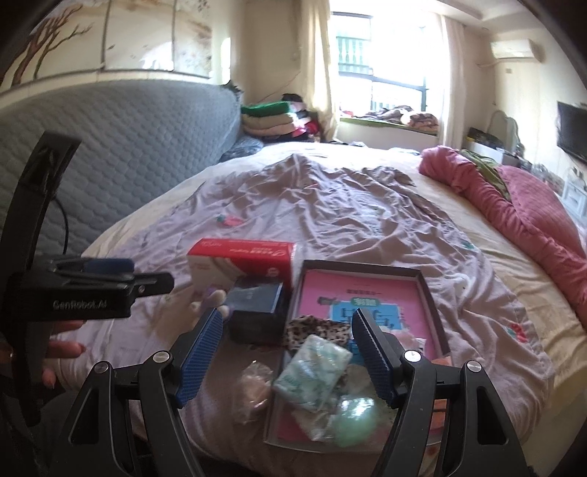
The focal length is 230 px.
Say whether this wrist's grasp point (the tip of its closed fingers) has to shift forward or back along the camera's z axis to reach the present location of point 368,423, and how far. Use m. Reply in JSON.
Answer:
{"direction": "forward", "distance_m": 0.027}

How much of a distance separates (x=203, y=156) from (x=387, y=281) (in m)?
1.198

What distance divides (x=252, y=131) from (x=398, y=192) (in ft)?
4.930

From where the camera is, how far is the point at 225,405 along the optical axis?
0.217 m

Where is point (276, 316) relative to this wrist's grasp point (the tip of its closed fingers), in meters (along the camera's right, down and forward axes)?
(-0.017, 0.046, 0.150)

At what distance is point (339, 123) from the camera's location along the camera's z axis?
2553 mm

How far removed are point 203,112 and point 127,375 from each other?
147.6 cm

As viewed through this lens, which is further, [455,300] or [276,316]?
[455,300]

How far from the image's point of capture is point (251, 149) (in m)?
1.420

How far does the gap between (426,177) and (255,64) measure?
2.557 meters

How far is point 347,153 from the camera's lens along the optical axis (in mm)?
1340

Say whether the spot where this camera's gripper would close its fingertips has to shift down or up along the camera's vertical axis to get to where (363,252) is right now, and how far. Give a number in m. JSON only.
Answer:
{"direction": "up", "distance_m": 0.033}

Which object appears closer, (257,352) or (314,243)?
(257,352)

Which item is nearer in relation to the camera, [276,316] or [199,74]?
[276,316]

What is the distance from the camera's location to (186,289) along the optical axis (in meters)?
0.385

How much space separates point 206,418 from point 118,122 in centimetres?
94.4

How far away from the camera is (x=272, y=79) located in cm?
222.4

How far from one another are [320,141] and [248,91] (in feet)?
3.640

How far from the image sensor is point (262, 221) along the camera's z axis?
59.0cm

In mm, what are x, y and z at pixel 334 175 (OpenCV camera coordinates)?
(185, -308, 877)

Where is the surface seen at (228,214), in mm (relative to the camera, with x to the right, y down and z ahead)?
(-173, -106, 628)

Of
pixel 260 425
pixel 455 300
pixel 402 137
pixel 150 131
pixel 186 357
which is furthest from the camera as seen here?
pixel 402 137

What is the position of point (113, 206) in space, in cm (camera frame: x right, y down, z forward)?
(-60.7, -15.5, 60.1)

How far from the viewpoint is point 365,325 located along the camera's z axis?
0.099 metres

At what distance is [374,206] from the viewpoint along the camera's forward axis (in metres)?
0.659

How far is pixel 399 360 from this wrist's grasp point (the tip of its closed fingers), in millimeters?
71

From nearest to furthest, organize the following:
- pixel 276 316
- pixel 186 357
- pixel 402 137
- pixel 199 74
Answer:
pixel 186 357 → pixel 276 316 → pixel 199 74 → pixel 402 137
